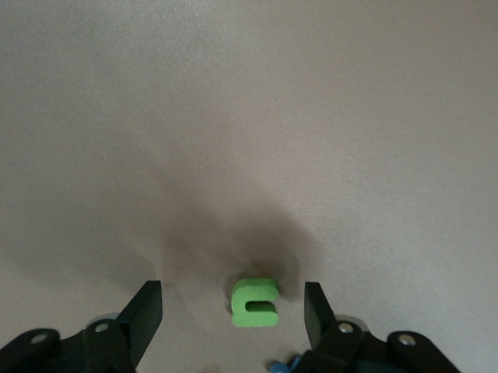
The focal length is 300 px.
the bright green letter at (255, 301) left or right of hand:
Right
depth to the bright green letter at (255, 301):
16 centimetres
